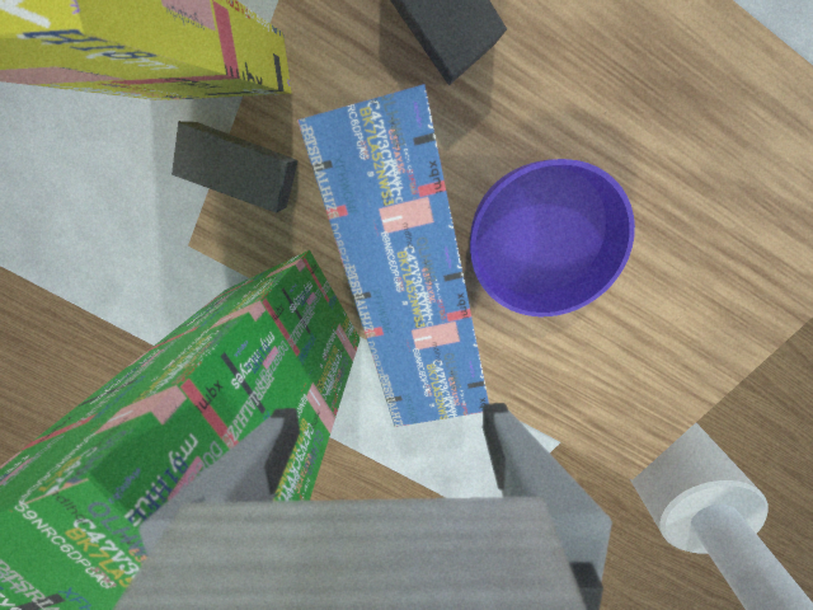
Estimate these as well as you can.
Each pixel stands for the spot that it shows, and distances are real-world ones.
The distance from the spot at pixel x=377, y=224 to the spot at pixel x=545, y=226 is 15.2cm.
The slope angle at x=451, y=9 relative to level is 0°.
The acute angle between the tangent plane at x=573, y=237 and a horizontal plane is 0°.
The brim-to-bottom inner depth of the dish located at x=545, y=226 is 2.8cm.
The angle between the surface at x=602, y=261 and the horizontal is 82°.
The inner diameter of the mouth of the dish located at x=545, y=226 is 9.5cm.
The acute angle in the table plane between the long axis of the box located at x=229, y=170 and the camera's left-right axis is 20°.
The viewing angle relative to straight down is 23°.
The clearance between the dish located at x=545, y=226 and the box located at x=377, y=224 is 0.9cm.
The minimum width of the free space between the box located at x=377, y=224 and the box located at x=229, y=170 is 3.8cm.
